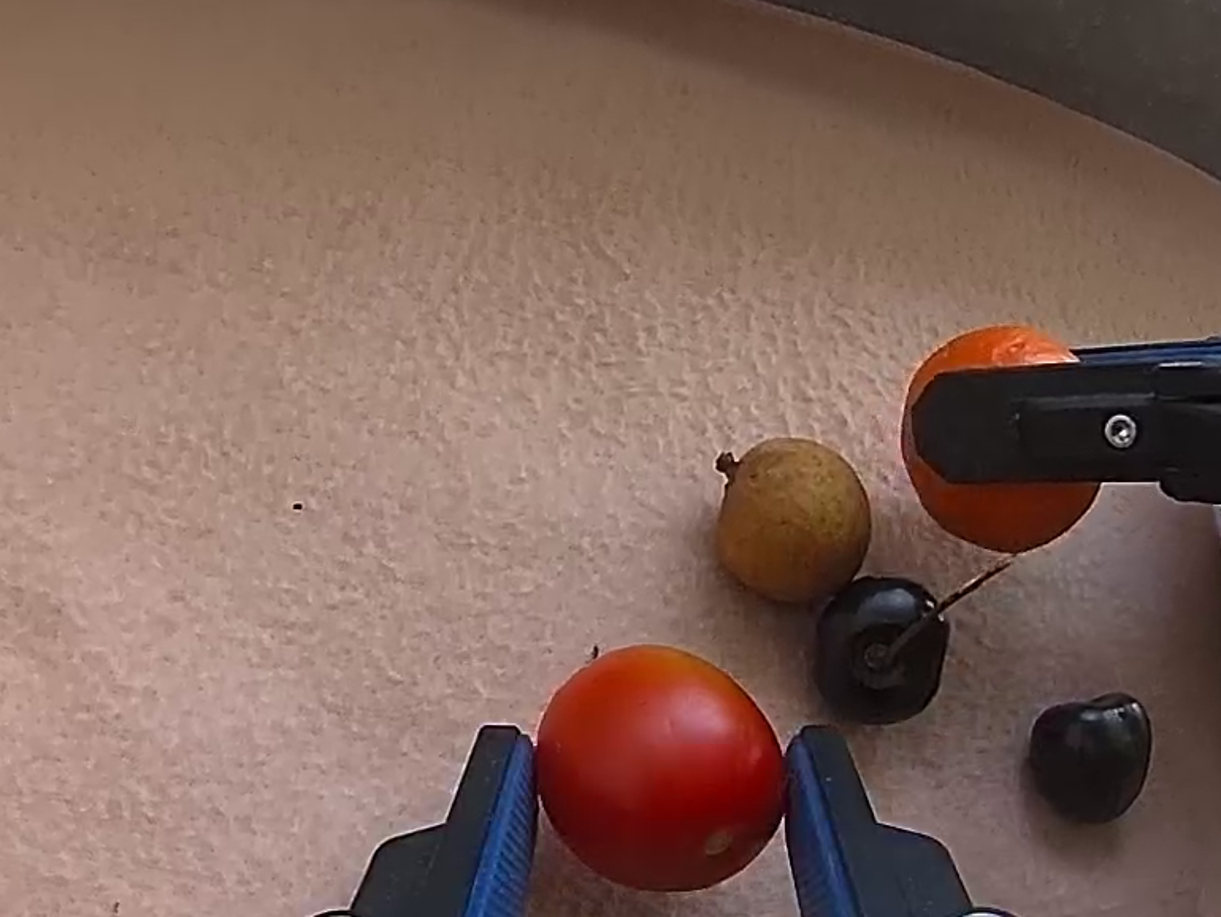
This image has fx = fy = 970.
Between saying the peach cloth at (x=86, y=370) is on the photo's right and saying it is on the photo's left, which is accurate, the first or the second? The second
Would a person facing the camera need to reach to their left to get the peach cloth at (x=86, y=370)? No
